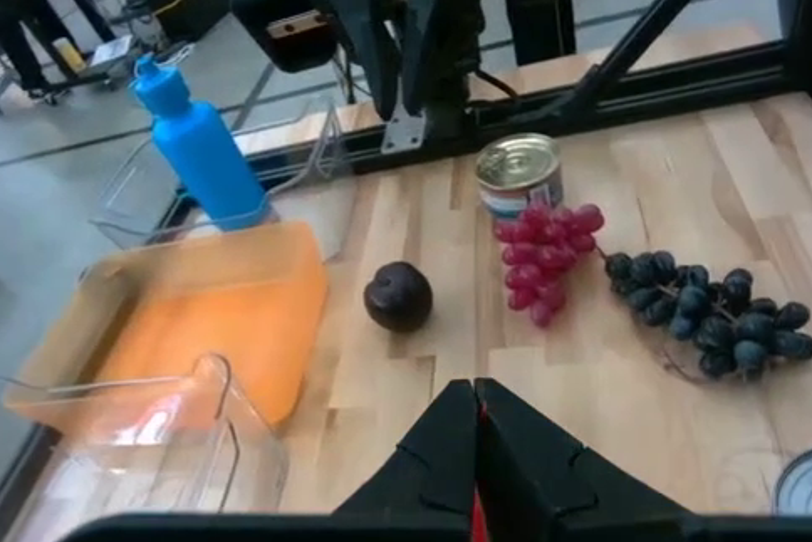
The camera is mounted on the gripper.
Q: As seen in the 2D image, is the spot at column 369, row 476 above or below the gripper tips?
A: below
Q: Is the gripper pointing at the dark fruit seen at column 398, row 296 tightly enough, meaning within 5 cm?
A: no
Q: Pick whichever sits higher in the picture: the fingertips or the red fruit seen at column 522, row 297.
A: the red fruit seen at column 522, row 297
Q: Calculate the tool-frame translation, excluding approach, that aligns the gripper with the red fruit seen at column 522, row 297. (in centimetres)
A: right: 6.7, down: 8.8
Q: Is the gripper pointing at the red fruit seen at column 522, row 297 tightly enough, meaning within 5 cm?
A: no
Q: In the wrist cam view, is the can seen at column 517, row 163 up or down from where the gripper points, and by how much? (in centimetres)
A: up: 0.3
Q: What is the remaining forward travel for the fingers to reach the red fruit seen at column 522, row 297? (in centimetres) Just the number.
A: 31.2
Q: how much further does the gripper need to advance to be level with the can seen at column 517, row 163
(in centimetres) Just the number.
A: 44.1
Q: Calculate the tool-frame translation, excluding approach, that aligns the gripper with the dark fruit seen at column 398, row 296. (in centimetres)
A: left: 3.2, down: 9.1
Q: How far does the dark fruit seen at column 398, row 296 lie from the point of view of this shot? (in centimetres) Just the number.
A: 44.5
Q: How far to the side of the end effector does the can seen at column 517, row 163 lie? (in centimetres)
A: right: 7.8
